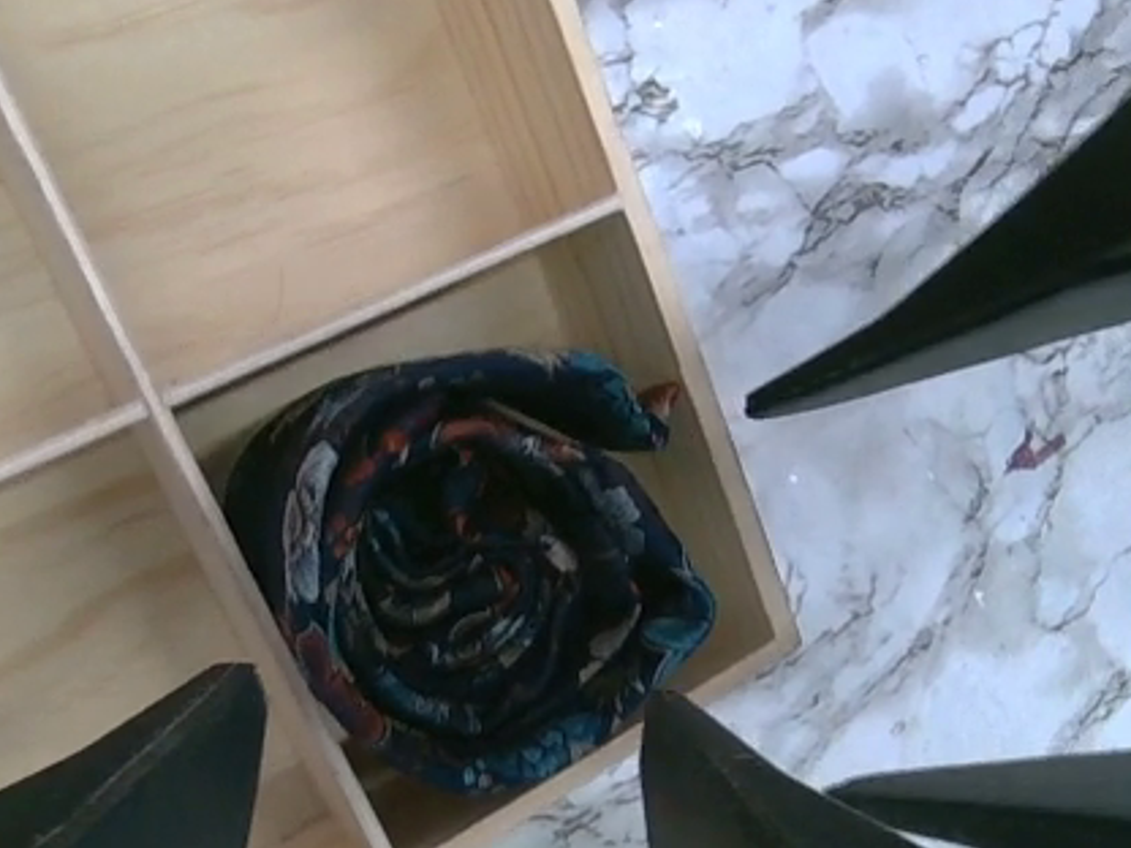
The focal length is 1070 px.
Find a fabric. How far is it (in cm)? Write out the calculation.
Location: (479, 585)
Opposite edges: (435, 361), (511, 786)
Size in pixels = sqrt((511 - 435)^2 + (786 - 361)^2) = 432 px
Real size ≈ 8.4 cm
Distance = focal length * real size / size in pixels = 1070 * 8.4 / 432 = 20.8 cm
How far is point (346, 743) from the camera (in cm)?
25.7
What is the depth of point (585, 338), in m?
0.267
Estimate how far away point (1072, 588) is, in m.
0.362
